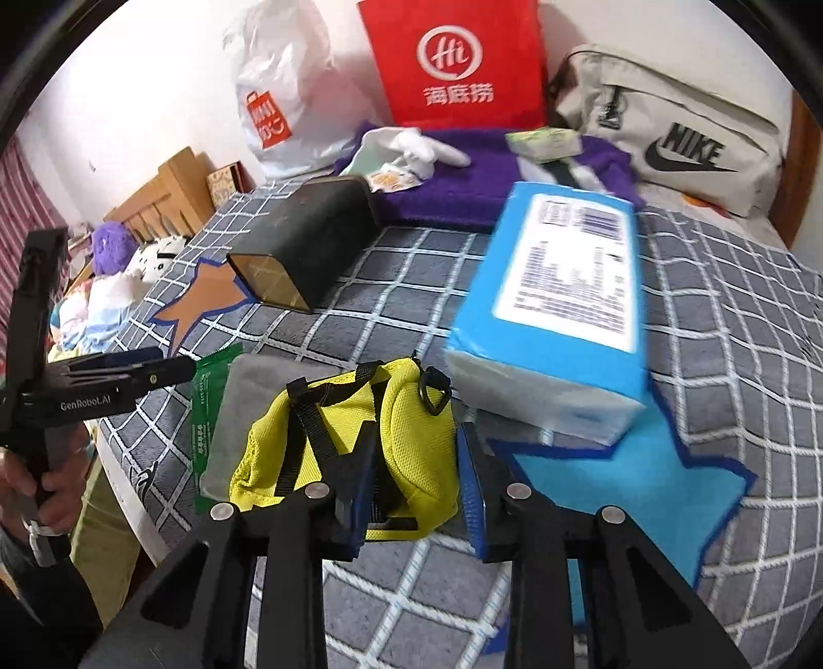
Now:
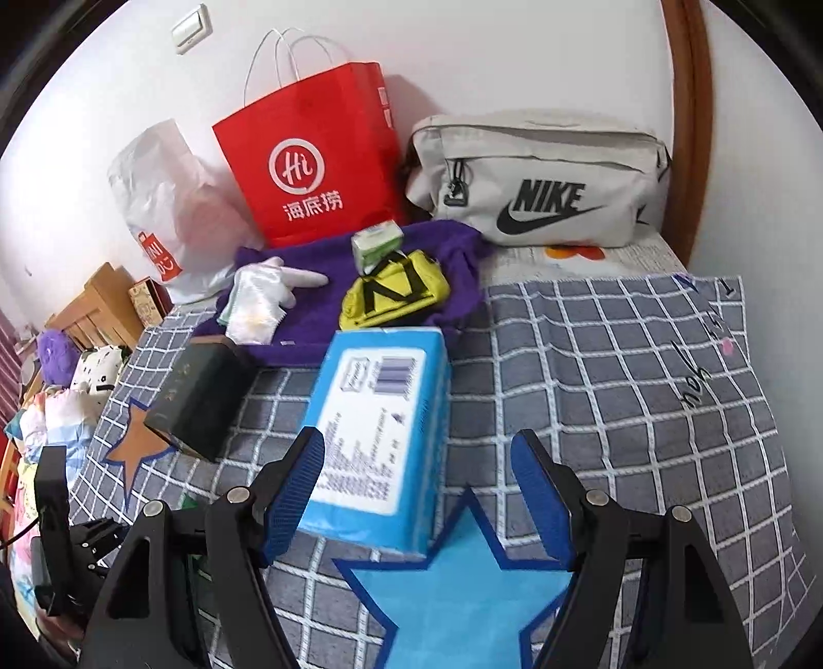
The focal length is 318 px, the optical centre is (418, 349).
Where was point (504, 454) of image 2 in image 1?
[679, 346]
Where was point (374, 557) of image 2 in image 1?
[544, 440]
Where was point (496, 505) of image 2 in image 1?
[675, 396]
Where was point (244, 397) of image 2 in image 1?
[364, 249]
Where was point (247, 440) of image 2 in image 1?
[366, 290]
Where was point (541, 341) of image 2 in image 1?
[697, 258]
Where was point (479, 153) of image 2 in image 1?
[636, 87]
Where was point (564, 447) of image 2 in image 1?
[730, 352]
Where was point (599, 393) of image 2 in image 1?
[747, 318]
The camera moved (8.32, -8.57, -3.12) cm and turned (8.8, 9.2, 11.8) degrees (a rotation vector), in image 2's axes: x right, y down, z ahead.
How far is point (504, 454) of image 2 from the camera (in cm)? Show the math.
Match in image 1: (679, 346)
Lens distortion: too large to triangulate
Estimated depth ≈ 21.8 cm
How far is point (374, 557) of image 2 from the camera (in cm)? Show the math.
Match in image 1: (544, 440)
Lens distortion: too large to triangulate
Estimated depth ≈ 18.5 cm
